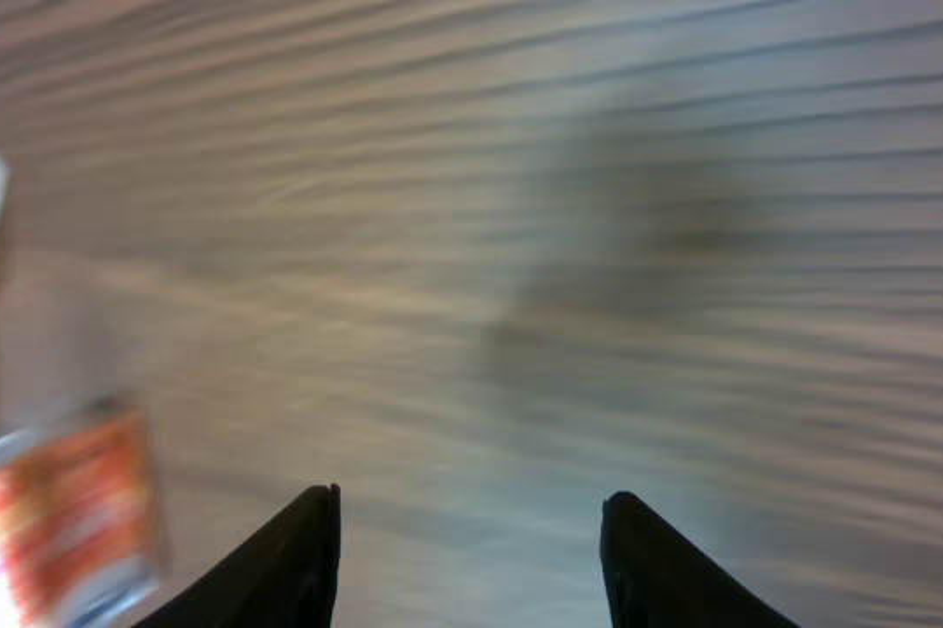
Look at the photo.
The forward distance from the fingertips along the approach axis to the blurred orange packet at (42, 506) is 6.0cm.
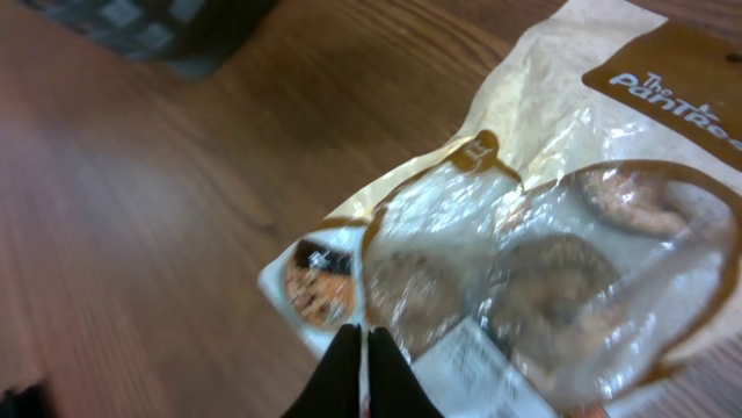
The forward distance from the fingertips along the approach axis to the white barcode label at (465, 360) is 3.3cm.
